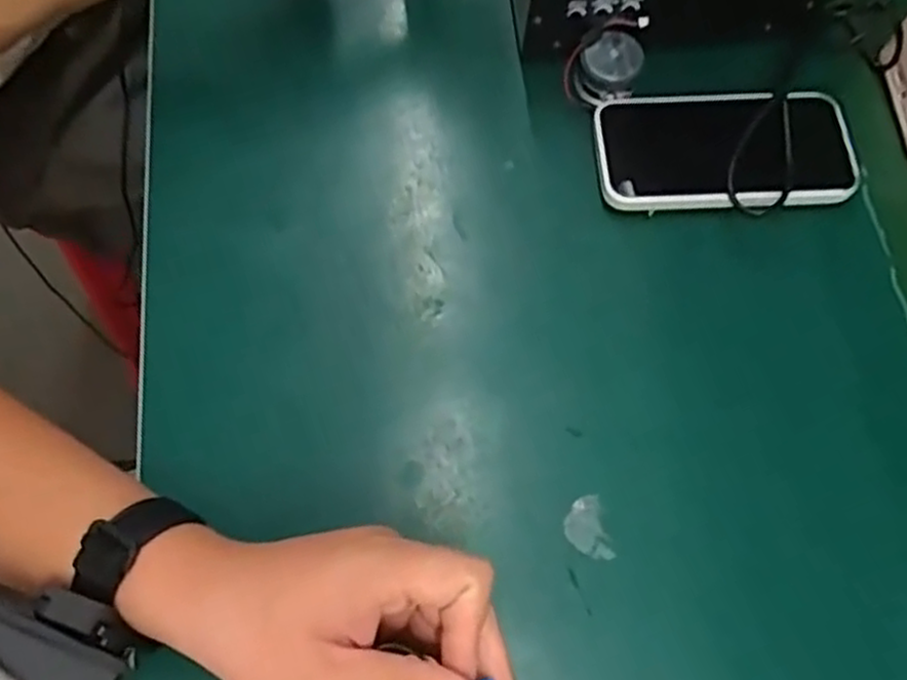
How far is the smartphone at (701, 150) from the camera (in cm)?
45.6
